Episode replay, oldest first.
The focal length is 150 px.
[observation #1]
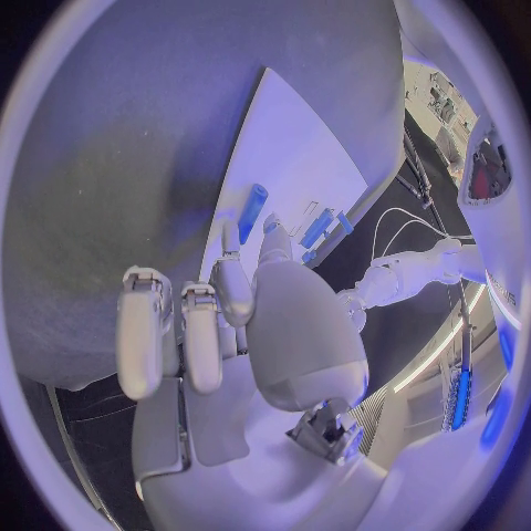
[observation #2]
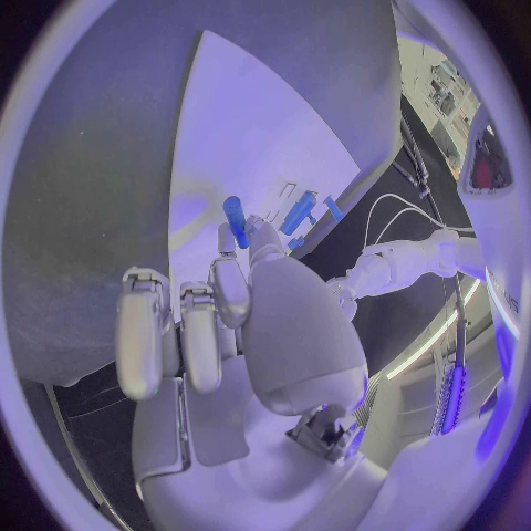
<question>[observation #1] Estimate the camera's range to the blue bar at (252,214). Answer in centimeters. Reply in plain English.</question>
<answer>The image puts the blue bar at (252,214) at a depth of 12.3 centimetres.</answer>
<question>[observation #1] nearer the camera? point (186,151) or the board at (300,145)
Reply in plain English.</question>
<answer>Comparing how far point (186,151) and the board at (300,145) are from the camera, the nearer is point (186,151).</answer>
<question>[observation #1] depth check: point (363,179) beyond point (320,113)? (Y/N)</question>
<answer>Y.</answer>
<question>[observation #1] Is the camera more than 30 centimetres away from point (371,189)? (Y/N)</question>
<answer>Y.</answer>
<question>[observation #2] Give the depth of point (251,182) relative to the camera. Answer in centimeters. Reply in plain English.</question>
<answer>Relative to the camera, point (251,182) sits at a depth of 13.8 centimetres.</answer>
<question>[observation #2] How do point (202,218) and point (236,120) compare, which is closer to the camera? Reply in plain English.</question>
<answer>Between point (202,218) and point (236,120), the one that comes first in depth is point (236,120).</answer>
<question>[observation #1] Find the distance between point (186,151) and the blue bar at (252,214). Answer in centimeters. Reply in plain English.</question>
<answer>The blue bar at (252,214) lies at a distance from point (186,151) of about 6.6 centimetres.</answer>
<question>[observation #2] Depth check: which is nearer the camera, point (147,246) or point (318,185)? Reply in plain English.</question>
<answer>Of point (147,246) and point (318,185), nearest the camera position is point (147,246).</answer>
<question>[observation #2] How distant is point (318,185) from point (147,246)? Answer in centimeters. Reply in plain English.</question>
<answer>Point (147,246) and point (318,185) are 25.0 centimetres apart.</answer>
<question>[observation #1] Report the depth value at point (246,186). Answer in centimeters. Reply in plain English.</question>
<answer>Point (246,186) has a depth from the camera of 11.8 centimetres.</answer>
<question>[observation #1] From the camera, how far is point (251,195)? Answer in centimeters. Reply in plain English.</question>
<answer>Measured from the camera, point (251,195) is 11.7 centimetres away.</answer>
